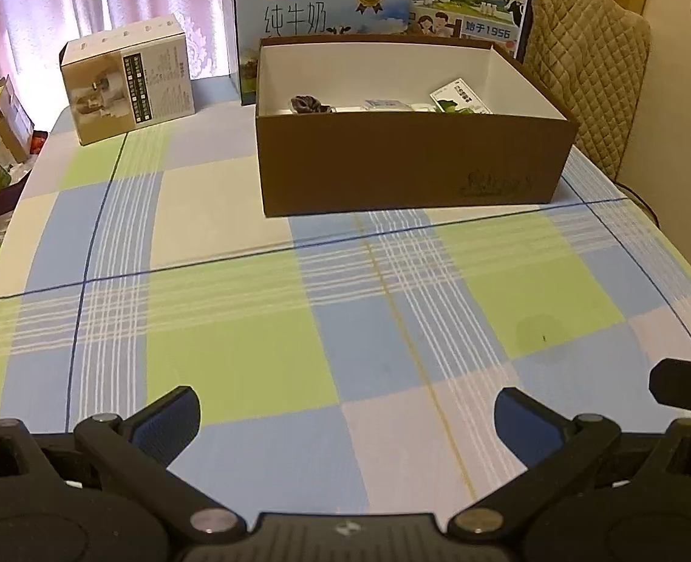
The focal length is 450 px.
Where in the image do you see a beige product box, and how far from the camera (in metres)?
[127, 77], 0.525 metres

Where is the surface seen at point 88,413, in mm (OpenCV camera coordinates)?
(-206, 106, 309)

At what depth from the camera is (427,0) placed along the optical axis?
2.098ft

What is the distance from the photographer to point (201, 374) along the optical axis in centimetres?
34.3

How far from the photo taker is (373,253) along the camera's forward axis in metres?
0.442

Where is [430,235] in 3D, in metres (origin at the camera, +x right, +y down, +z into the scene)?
(0.088, -0.047, 0.463)

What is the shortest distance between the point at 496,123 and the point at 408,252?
0.158 m

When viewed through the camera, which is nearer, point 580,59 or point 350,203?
point 350,203

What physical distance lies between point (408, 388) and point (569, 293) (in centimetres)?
20.2

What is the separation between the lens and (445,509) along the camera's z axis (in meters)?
0.276

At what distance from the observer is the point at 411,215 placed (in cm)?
48.2

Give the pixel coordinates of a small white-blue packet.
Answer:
[388, 104]

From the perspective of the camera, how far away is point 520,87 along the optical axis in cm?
53.5

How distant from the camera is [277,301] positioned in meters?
0.397

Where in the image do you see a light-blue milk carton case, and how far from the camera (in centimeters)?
[318,22], 58.2 centimeters

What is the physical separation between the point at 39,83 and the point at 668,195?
1.997 meters

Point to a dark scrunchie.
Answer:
(309,104)

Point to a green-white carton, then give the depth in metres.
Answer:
(461, 98), 0.587 metres

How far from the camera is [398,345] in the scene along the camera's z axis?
1.214ft

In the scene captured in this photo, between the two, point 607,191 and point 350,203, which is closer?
point 350,203

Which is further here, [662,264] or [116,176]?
[116,176]

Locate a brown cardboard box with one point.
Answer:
[409, 168]

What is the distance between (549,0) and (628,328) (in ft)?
2.222
